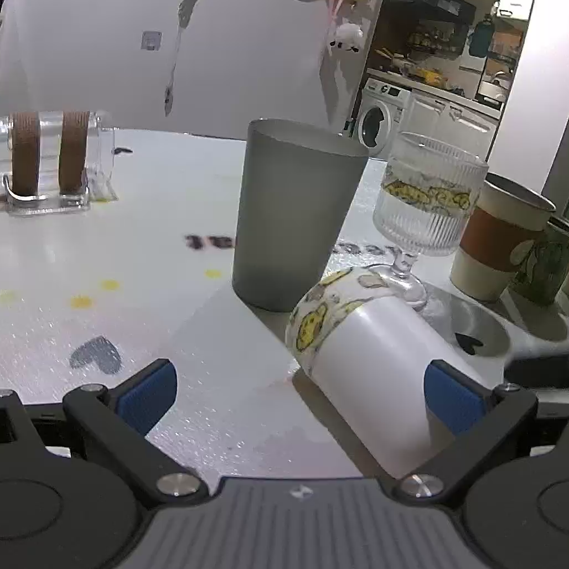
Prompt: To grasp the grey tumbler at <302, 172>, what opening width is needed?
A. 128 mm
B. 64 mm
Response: B

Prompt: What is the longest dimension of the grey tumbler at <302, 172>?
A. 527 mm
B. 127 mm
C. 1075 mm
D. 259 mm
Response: B

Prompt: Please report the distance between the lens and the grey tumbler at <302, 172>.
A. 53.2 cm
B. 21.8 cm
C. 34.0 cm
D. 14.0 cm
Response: B

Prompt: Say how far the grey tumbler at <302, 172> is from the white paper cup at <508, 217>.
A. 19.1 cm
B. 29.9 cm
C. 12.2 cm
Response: A

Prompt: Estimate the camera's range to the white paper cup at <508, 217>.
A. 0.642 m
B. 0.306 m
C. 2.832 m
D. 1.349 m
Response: B

